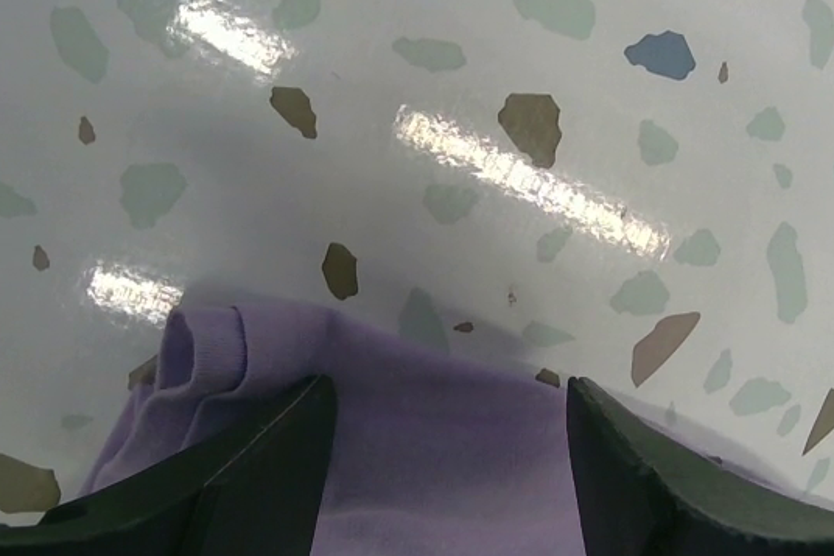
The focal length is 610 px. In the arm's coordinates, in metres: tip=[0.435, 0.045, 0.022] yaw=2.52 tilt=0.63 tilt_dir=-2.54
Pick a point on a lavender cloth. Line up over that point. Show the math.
Lavender cloth: at (448, 555)
Where the gripper would land: (440, 372)
Error right in the picture ≈ 0.002 m
Error up in the picture ≈ -0.056 m
Picture right, in the arm's axes = (cos(yaw), sin(yaw)) = (cos(2.52), sin(2.52)) = (-0.813, 0.582)
Picture up, in the arm's axes = (-sin(yaw), cos(yaw)) = (-0.582, -0.813)
Move = error right · picture right + error up · picture up = 0.002 · (-0.813, 0.582) + (-0.056) · (-0.582, -0.813) = (0.031, 0.047) m
Target = tip + move = (0.435, 0.045) + (0.031, 0.047) = (0.466, 0.092) m
Length of the move = √(0.031² + 0.047²) = 0.056 m
Lined up already (within 0.02 m)? 0.056 ≥ 0.02, so no
